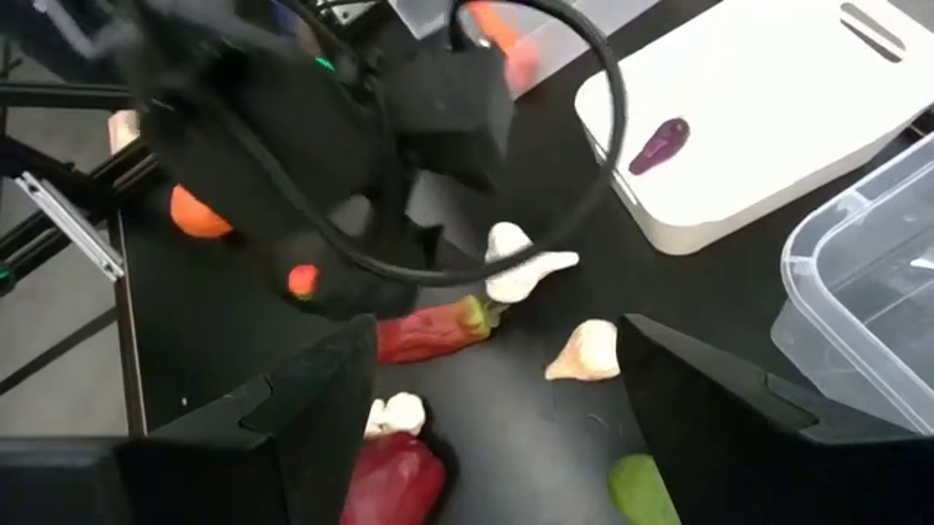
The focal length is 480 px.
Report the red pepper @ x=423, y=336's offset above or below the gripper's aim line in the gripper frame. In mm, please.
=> down by 136
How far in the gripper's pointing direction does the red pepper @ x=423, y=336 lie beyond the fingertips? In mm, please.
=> 244
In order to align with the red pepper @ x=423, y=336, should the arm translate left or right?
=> left
